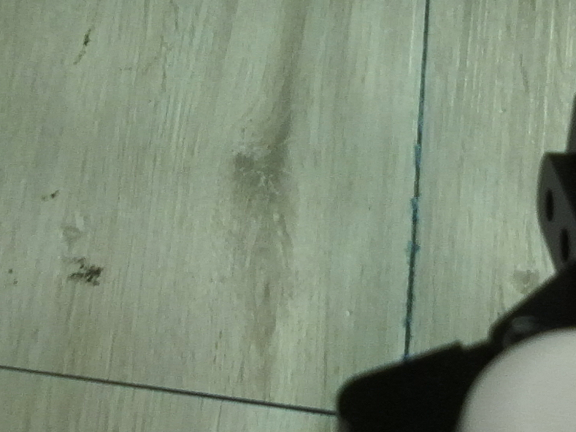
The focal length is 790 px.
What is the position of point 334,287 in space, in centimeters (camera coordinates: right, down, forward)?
(1.7, 2.5, 28.0)

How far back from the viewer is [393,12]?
27.9 cm

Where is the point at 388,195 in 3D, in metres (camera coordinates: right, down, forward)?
(0.036, -0.007, 0.274)

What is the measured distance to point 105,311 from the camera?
0.317 metres

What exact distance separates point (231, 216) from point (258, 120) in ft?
0.122

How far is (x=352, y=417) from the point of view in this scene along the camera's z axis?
10.0cm

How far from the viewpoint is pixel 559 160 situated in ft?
0.467

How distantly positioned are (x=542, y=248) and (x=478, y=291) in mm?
25

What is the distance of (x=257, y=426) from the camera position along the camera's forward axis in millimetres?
288

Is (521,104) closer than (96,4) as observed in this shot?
Yes

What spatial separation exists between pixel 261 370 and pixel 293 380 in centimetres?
1.3

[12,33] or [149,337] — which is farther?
[12,33]

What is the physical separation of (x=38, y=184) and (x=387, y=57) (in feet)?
0.508

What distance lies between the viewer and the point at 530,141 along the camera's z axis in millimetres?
256

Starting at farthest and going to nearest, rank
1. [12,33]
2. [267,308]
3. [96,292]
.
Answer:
1. [12,33]
2. [96,292]
3. [267,308]

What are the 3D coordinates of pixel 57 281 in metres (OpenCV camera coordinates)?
(-0.091, 0.025, 0.327)

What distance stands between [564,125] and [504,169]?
24 millimetres

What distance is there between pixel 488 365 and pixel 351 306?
0.192m

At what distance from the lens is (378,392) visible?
103mm

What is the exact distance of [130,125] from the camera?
0.320 m

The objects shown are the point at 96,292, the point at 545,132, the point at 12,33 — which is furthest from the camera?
the point at 12,33

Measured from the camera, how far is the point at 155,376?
1.002ft

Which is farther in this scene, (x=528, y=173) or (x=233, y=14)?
(x=233, y=14)
